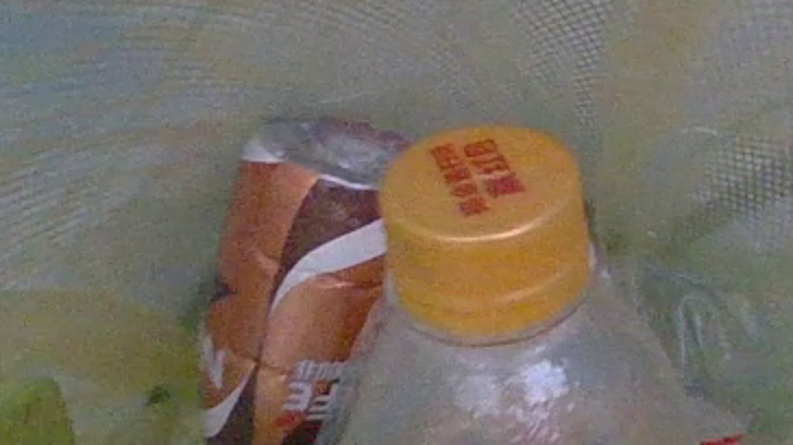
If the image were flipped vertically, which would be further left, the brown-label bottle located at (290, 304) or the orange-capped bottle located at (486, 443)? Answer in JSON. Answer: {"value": "the brown-label bottle"}
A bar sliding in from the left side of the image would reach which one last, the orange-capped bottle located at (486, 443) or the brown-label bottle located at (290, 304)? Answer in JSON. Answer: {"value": "the orange-capped bottle"}
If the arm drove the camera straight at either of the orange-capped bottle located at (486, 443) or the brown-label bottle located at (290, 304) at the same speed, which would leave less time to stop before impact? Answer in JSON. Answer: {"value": "the orange-capped bottle"}
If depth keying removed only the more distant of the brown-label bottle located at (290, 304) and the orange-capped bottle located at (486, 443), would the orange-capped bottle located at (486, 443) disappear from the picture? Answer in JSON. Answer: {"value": "no"}
